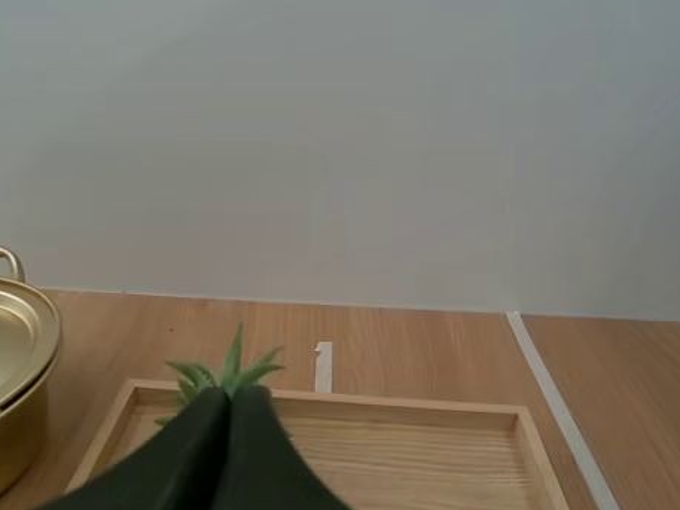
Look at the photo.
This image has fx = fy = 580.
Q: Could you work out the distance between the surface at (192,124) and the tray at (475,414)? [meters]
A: 0.298 m.
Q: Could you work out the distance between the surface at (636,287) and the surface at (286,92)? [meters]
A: 0.343 m.
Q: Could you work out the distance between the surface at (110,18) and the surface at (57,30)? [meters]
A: 0.043 m.
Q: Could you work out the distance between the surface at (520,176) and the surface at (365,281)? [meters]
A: 0.155 m.
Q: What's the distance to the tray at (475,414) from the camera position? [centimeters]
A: 37.0 cm.
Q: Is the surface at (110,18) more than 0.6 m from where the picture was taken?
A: No.
